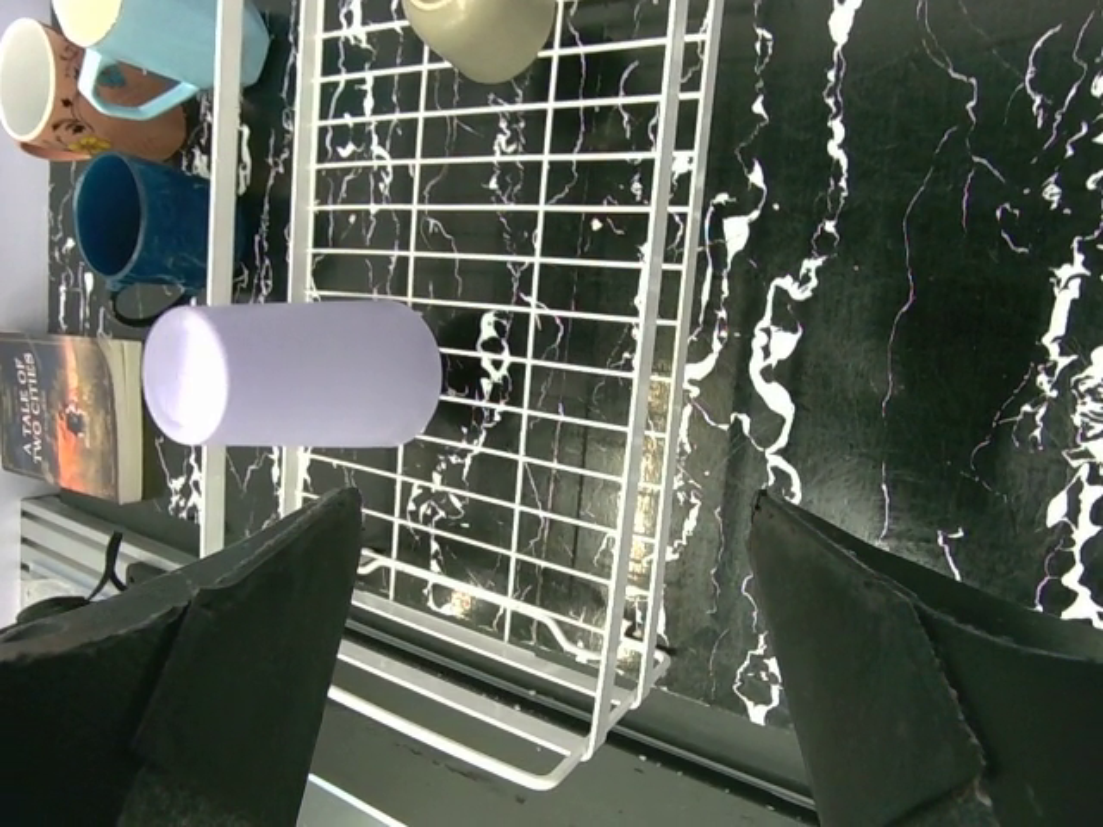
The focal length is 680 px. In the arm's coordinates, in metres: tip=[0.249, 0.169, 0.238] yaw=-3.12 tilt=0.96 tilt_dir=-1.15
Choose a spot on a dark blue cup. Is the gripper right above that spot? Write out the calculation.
Dark blue cup: pixel (155, 245)
Where the gripper would land: (771, 451)
Gap right in the picture: about -0.391 m
Gap up in the picture: about 0.137 m
Picture right, in the arm's axes = (cos(yaw), sin(yaw)) = (cos(-3.12), sin(-3.12)) = (-1.000, -0.022)
Picture up, in the arm's axes = (-sin(yaw), cos(yaw)) = (0.022, -1.000)
Move = gap right * picture right + gap up * picture up = -0.391 * (-1.000, -0.022) + 0.137 * (0.022, -1.000) = (0.394, -0.128) m
Goal = tip + move = (0.249, 0.169) + (0.394, -0.128) = (0.643, 0.041) m
Distance to move = sqrt(0.394^2 + (-0.128)^2) = 0.414 m
Lined up (within 0.02 m)? 0.414 >= 0.02, so no
